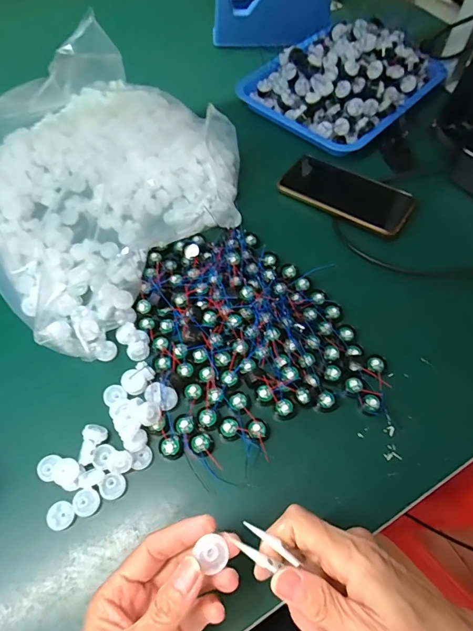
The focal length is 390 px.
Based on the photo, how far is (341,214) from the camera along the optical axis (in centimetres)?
48.8

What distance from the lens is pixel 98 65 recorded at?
0.562 metres

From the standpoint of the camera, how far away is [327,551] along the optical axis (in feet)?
0.728

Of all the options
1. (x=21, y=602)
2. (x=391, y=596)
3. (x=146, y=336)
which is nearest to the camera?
(x=391, y=596)

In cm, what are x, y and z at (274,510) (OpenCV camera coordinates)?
(3.1, 16.3, 32.9)

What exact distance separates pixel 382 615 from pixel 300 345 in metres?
0.227

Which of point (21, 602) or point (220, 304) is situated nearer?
point (21, 602)

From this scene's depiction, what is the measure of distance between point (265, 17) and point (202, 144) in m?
0.349

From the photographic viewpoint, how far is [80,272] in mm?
440

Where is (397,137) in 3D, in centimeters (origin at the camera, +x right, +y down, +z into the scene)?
(22.5, -24.9, 55.1)

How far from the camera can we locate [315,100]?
1.792 feet

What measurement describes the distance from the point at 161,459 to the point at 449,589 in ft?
2.787

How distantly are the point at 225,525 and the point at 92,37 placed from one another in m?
0.654

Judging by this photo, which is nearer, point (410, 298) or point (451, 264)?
point (410, 298)

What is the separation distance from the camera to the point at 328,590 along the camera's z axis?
220 millimetres

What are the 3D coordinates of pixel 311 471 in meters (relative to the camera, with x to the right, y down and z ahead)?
(0.067, 0.139, 0.348)

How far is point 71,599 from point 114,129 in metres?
0.523

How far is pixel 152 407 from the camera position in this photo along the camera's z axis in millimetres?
355

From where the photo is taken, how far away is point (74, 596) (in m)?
0.303

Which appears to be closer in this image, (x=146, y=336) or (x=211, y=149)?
(x=146, y=336)

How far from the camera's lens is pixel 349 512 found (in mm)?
333

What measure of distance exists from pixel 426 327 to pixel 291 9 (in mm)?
584

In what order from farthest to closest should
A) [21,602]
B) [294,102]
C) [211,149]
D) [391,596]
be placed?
[294,102] → [211,149] → [21,602] → [391,596]
